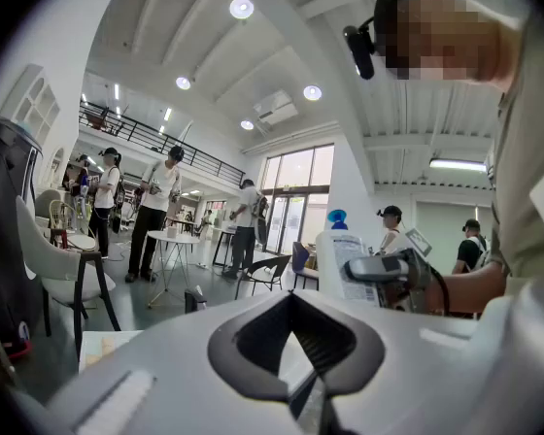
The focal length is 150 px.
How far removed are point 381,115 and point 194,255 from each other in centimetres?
407.3

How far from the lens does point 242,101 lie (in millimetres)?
4534

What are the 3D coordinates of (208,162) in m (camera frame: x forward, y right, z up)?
(5.516, -2.561, 2.186)

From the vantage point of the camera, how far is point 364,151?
6.254ft

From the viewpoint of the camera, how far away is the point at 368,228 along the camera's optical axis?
3.131m

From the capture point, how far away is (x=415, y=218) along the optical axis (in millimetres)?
2465

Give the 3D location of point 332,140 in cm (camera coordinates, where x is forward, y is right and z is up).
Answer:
(432.6, 198.0, 261.1)

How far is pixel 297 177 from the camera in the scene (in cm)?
513.4

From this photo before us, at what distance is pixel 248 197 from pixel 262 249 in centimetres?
340.5

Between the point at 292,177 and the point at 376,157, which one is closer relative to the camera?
the point at 376,157

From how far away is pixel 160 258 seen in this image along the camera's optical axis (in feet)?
7.279

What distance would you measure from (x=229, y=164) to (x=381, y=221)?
5960mm

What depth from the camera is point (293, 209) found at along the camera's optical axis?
5.054m

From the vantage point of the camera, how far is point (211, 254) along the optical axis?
3347mm

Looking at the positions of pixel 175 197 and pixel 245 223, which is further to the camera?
pixel 245 223

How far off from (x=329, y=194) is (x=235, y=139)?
4761mm

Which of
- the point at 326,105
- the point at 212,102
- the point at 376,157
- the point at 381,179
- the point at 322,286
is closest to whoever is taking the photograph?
the point at 322,286

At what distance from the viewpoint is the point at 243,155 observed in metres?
6.536

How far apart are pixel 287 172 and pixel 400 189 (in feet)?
12.735

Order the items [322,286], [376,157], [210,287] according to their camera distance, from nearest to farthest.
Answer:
[322,286] → [210,287] → [376,157]

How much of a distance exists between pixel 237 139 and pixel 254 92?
228.8 cm

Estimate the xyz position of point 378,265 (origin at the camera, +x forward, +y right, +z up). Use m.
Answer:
(0.151, 0.132, -0.061)

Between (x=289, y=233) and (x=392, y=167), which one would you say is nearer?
(x=392, y=167)
